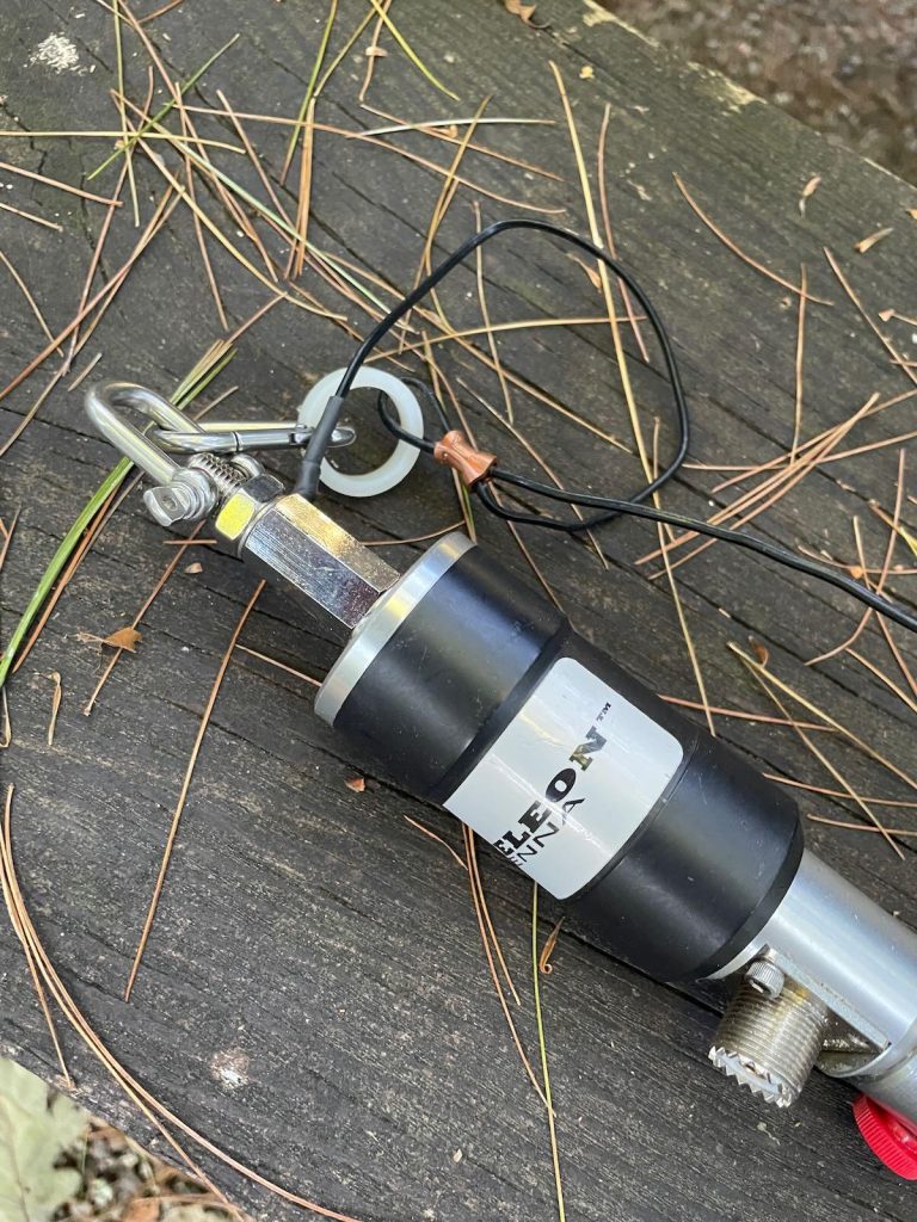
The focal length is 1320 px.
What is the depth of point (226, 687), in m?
0.218
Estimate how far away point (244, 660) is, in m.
0.219
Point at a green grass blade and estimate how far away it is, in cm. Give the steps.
Location: (160, 111)
Edge pixels: (87, 181), (238, 36)
Apparent size = sqrt((238 - 87)**2 + (181 - 36)**2) = 209 px
Actual size ~ 3.7 cm
Depth = focal length * actual size / apparent size = 1320 * 3.7 / 209 = 23.4 cm
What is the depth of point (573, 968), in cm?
21.5
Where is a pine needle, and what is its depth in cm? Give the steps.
Location: (604, 272)
Edge pixels: (549, 60), (648, 477)
Apparent size = sqrt((648 - 549)**2 + (477 - 60)**2) = 429 px
Actual size ~ 7.5 cm
Depth = focal length * actual size / apparent size = 1320 * 7.5 / 429 = 23.1 cm
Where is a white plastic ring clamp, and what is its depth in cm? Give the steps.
Location: (400, 451)
Edge pixels: (358, 370), (383, 492)
Apparent size = sqrt((383 - 358)**2 + (492 - 370)**2) = 125 px
Actual size ~ 2.1 cm
Depth = focal length * actual size / apparent size = 1320 * 2.1 / 125 = 22.2 cm
